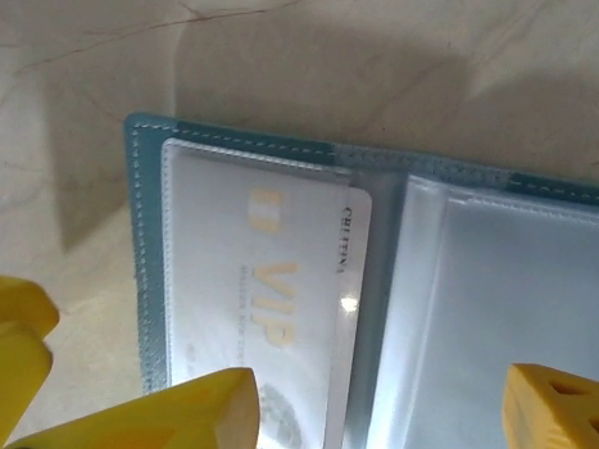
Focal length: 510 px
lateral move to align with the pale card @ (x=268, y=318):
3.0 cm to the left.
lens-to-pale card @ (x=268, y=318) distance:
13.7 cm.
